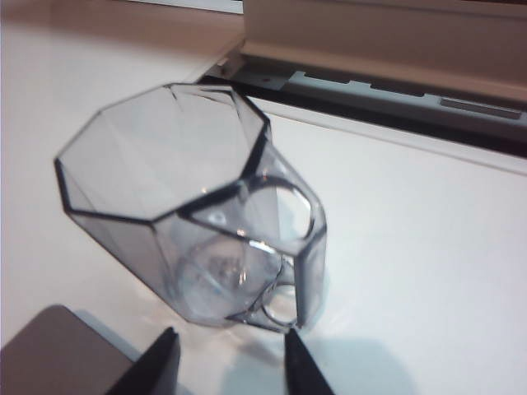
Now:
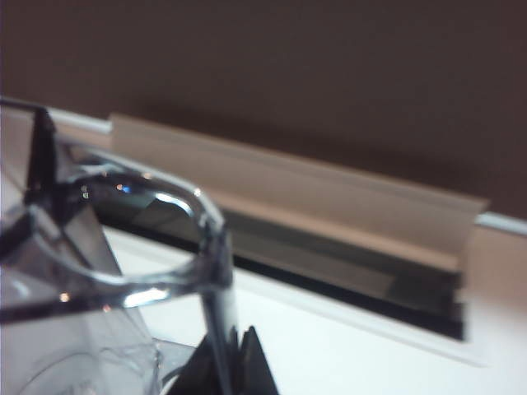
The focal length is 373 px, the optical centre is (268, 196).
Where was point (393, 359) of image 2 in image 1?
out of view
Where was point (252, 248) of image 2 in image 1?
[412, 110]
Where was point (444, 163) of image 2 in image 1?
out of view
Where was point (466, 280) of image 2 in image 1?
out of view
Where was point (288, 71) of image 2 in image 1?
out of view
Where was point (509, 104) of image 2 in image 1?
out of view
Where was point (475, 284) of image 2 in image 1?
out of view
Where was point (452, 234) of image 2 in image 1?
out of view
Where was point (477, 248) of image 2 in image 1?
out of view
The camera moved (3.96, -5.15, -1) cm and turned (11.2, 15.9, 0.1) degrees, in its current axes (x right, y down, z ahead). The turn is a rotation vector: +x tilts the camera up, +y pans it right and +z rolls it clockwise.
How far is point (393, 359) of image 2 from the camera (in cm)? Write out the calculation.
In image 1: out of view, so can't triangulate
Depth ≈ 25.1 cm
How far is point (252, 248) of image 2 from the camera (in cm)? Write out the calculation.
In image 1: (412, 110)
Lens distortion: small
With the camera's turn undone = (412, 110) rotated by (-11.2, -15.9, -0.1) degrees = (300, 188)
Shift in y = 188 - 248 = -60 px
Pixels from centre = 188 - 196 = -8 px
Depth = (focal length * move down - pixels from centre * move ahead) / shift = (373 * (-5.15) - (-8) * (-1)) / (-60) = (-1920.95 - 8) / (-60) = -1928.95 / (-60) = 32.1 cm
